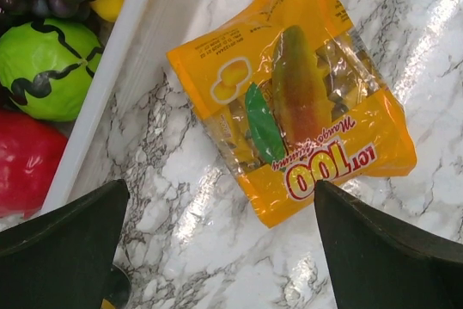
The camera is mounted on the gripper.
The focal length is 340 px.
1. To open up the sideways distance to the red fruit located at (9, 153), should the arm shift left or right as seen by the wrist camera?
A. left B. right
B
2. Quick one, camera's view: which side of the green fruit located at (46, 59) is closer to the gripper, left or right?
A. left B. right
B
